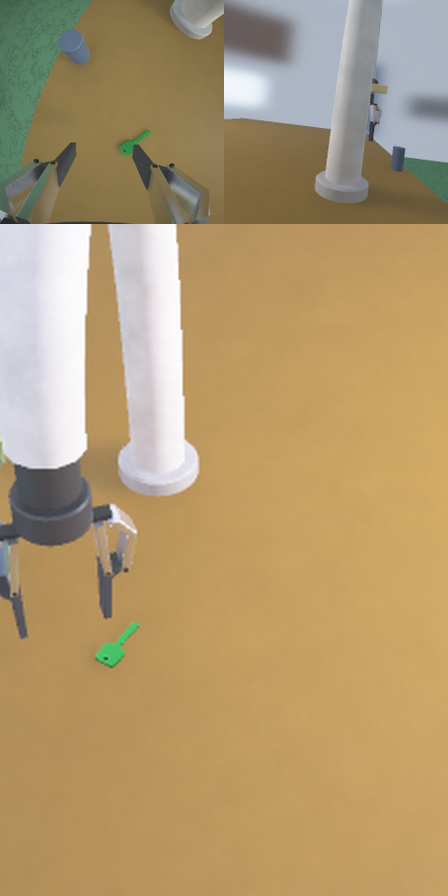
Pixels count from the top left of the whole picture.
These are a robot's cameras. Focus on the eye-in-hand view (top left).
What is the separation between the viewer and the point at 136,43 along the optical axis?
0.616 ft

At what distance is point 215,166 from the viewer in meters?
0.209

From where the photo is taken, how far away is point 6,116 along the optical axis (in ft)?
3.504

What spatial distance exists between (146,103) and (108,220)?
25.4cm

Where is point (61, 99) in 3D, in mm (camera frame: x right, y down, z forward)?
(-78, -20, 195)

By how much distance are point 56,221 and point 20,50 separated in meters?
1.437

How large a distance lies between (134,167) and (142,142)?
0.045 m

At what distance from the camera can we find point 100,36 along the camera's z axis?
0.611 ft

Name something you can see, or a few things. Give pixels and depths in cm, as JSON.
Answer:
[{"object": "key", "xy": [129, 143], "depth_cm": 19.8}, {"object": "cylinder", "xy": [74, 47], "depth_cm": 13.1}]

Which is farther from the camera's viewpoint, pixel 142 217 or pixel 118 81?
pixel 142 217

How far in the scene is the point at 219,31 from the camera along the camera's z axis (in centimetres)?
18.4

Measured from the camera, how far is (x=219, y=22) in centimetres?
18.2

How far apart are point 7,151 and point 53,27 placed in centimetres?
141.2

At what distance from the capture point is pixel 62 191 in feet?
0.686

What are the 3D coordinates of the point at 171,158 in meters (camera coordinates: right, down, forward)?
(0.104, 0.081, 0.205)

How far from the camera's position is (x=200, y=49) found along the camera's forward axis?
188 mm

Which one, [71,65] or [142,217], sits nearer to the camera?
[71,65]

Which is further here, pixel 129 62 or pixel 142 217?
pixel 142 217
